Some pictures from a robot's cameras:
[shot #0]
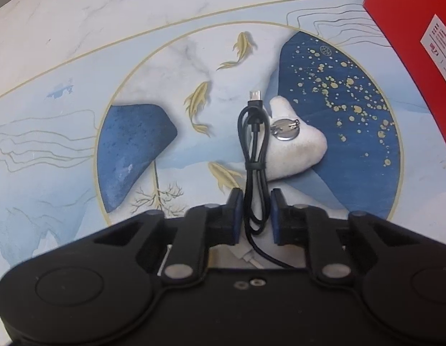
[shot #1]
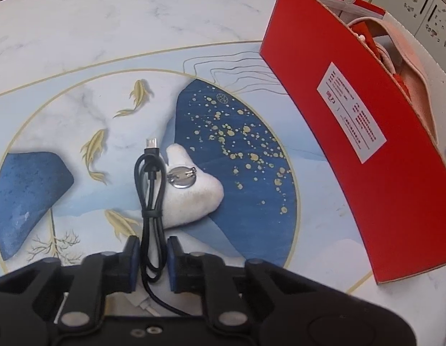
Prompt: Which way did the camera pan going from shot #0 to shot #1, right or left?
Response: right

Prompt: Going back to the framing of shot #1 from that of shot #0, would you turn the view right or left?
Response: right

